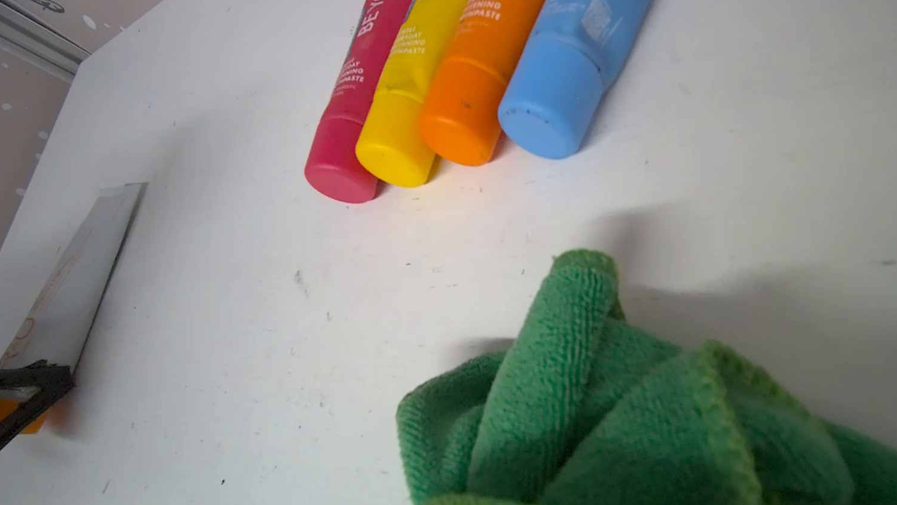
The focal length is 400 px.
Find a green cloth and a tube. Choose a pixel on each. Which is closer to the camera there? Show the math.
Green cloth: at (536, 453), depth ≈ 7.0 cm
Tube: at (596, 5), depth ≈ 11.5 cm
Comparison: 7.0 < 11.5
Closer to the camera: green cloth
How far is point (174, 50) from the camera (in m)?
0.346
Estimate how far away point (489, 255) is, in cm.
12.8
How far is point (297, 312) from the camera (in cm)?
16.6
